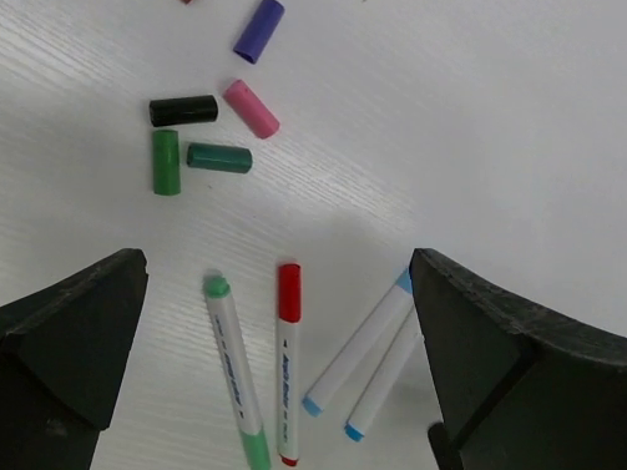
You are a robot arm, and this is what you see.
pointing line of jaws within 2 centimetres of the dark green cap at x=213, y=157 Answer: no
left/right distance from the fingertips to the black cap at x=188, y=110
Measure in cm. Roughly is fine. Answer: Looks like 4 centimetres left.
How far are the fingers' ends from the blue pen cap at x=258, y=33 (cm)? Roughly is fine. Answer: About 13 centimetres straight-line.
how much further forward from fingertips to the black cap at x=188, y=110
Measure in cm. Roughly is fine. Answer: 9 centimetres more.
